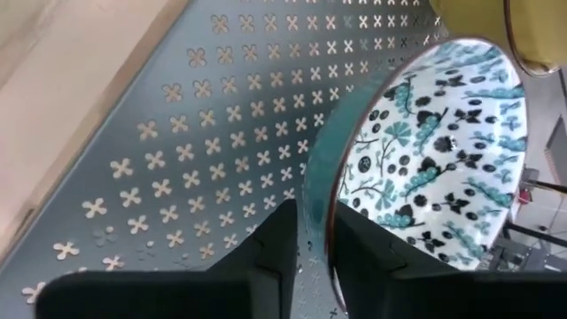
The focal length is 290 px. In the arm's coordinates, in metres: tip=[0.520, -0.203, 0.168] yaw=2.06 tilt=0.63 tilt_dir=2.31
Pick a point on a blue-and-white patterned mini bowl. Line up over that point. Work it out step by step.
Blue-and-white patterned mini bowl: at (418, 151)
Going straight down, the gripper lands at: (269, 190)
Offset right in the image: about 0.082 m
Offset up in the image: about 0.014 m
Image right, in the arm's axes = (cos(yaw), sin(yaw)) = (cos(2.06), sin(2.06)) = (-0.470, 0.883)
Image up, in the arm's axes = (-sin(yaw), cos(yaw)) = (-0.883, -0.470)
Move = offset right * image right + offset up * image up = 0.082 * (-0.470, 0.883) + 0.014 * (-0.883, -0.470) = (-0.051, 0.066) m
Goal = tip + move = (0.520, -0.203) + (-0.051, 0.066) = (0.469, -0.137) m
Length of the move = sqrt((-0.051)^2 + 0.066^2) = 0.083 m
Lined up before the move (within 0.02 m)? 0.083 >= 0.02, so no
